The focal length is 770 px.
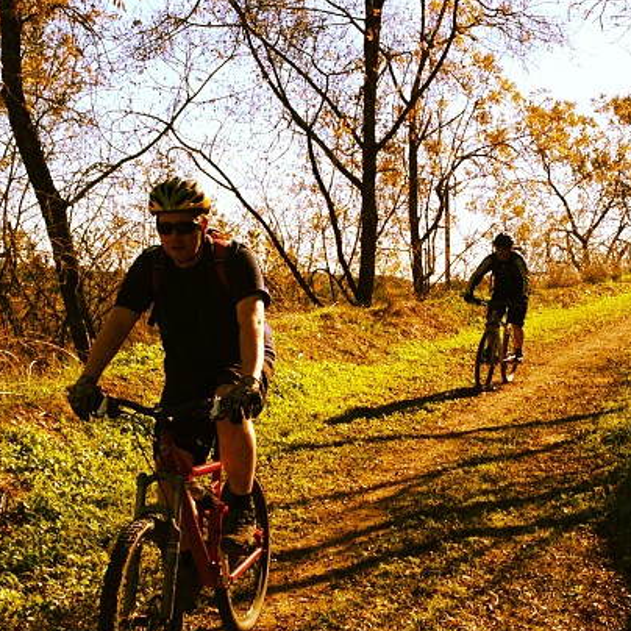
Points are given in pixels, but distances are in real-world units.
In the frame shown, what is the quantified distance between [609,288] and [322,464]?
18.1 m

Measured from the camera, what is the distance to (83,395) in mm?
3657

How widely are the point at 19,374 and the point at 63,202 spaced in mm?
3318

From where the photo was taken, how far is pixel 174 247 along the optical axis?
403cm

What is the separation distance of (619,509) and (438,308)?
11.1 m

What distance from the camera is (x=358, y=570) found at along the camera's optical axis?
5.44 m

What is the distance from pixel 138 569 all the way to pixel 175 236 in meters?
1.67

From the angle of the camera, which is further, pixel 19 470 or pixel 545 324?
pixel 545 324

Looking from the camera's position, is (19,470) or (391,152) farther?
(391,152)

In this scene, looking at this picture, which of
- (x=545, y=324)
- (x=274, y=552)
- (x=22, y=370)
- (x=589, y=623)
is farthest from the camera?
(x=545, y=324)

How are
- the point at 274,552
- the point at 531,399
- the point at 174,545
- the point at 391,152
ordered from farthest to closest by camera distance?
the point at 391,152
the point at 531,399
the point at 274,552
the point at 174,545

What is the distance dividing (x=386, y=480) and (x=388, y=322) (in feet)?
27.1

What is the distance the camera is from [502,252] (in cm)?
1128

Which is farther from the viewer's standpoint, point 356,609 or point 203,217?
point 356,609

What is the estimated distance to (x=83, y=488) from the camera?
21.4ft

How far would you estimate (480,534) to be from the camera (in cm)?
596

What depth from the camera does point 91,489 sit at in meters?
6.56

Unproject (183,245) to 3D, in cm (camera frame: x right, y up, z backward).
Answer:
(-69, 36, -402)

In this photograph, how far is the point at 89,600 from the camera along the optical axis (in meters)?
4.94

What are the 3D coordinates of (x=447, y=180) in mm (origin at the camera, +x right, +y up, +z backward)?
(4683, 4769, -27886)

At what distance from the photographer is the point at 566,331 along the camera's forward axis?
16.3m

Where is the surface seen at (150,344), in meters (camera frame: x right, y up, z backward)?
(-2.32, -0.41, -10.74)

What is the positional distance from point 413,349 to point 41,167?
7215 mm
